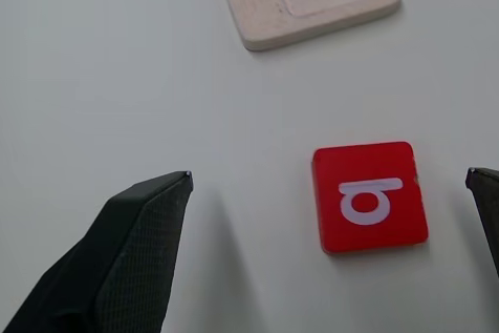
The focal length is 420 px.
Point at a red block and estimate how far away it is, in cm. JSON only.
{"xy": [366, 184], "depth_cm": 11.8}
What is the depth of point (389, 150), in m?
0.121
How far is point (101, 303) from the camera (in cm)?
5.8
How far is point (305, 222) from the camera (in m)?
0.127
